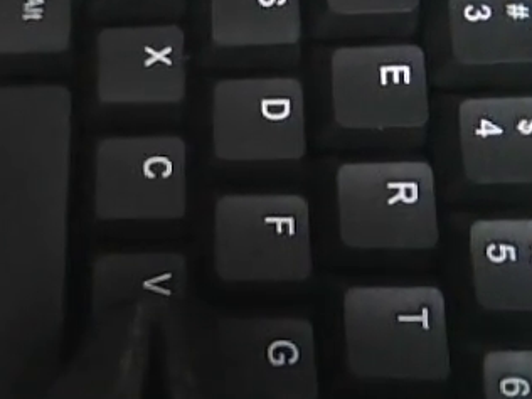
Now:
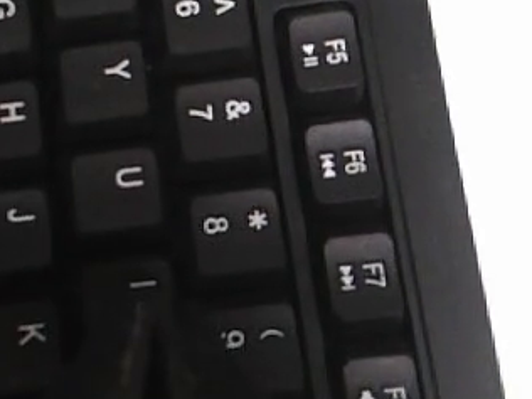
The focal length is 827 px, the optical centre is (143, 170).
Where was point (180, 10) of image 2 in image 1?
[505, 389]
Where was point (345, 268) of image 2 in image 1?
out of view
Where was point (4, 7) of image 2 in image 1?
[285, 350]
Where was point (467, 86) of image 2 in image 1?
out of view
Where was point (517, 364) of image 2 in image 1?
out of view
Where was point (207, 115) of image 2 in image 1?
out of view
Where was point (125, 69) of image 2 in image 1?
out of view
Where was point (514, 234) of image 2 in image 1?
out of view
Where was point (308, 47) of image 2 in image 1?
out of view
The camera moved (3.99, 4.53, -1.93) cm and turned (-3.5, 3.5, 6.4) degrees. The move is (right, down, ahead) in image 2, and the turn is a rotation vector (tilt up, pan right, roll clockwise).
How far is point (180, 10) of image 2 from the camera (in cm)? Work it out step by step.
Match in image 1: (505, 389)
Lens distortion: small
Corrected for the turn = (505, 389) rotated by (3.5, -3.5, -6.4) degrees = (461, 294)
Parallax in y = 294 - 10 = 284 px
Pixels from centre = 294 - 170 = 124 px
Depth = (focal length * move down - pixels from centre * move ahead) / parallax = (827 * 4.53 - 124 * (-1.93)) / 284 = (3746.31 - (-239.32)) / 284 = 3985.63 / 284 = 14.0 cm
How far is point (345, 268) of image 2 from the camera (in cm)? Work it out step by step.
Match in image 1: out of view, so can't triangulate
Depth: about 13.3 cm
